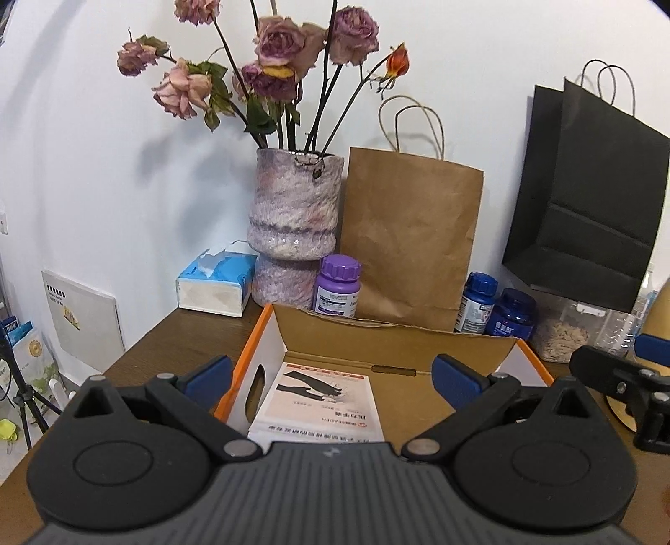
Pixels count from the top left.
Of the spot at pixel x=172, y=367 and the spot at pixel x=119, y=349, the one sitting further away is the spot at pixel x=119, y=349.
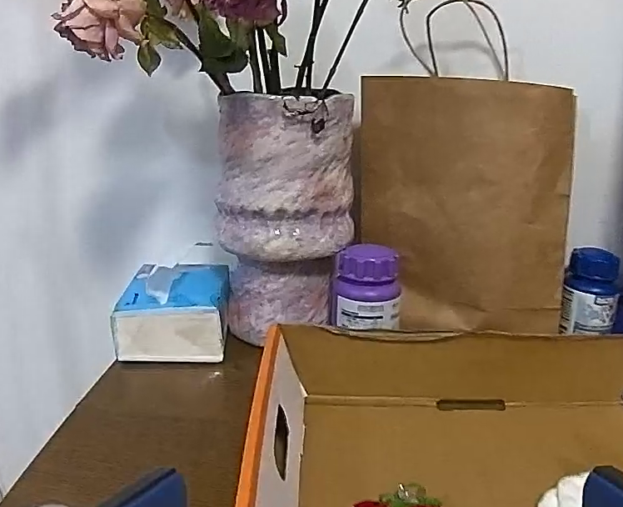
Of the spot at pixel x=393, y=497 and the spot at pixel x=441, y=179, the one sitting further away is the spot at pixel x=441, y=179.
